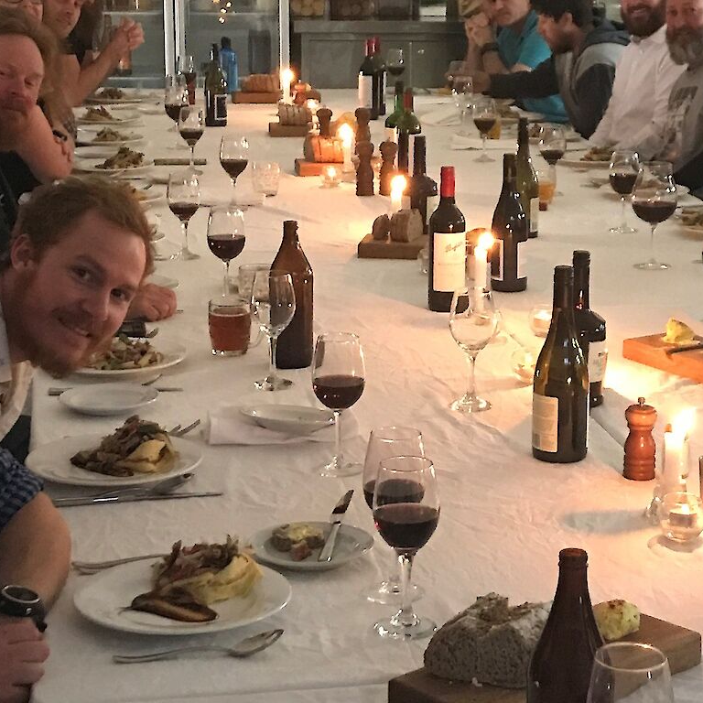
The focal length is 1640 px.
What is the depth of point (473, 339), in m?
2.35
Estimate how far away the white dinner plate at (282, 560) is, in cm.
177.1
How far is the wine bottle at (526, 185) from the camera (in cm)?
381.4
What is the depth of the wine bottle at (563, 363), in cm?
212.7
